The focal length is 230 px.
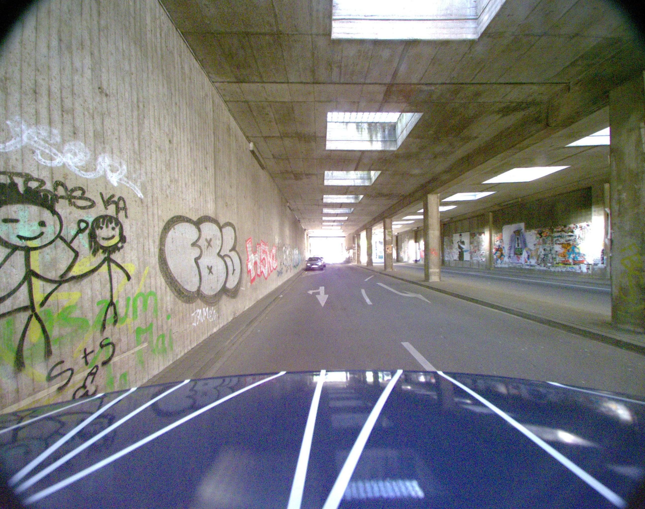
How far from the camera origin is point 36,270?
1704mm

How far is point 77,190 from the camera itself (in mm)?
2017

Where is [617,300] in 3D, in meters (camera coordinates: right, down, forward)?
(4.92, 0.73, 3.79)

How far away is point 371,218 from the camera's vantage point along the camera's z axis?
68.7ft

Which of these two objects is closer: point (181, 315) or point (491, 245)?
point (181, 315)

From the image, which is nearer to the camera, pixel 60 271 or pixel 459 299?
pixel 60 271

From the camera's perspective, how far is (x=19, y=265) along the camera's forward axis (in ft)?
5.29

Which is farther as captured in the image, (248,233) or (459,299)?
(459,299)

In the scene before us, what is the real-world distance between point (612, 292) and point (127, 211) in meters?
7.29

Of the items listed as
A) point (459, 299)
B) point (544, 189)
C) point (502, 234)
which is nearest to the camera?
point (459, 299)

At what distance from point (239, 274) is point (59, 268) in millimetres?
4020

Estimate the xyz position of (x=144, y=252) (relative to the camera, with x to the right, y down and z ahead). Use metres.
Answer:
(-2.18, -0.05, 2.75)

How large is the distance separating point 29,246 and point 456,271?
2193cm

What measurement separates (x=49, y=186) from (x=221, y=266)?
313cm

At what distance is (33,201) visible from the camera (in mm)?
1692

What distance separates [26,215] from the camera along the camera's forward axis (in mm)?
1635

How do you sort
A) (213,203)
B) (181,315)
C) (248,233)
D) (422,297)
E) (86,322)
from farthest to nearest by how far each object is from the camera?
(422,297)
(248,233)
(213,203)
(181,315)
(86,322)

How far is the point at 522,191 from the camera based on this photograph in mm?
12738

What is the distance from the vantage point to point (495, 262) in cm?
1741

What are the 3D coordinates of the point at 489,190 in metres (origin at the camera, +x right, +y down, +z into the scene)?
(8.87, -3.55, 12.12)

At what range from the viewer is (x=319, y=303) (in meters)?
7.73

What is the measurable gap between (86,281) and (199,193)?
2451 mm

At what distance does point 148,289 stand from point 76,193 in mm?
1249
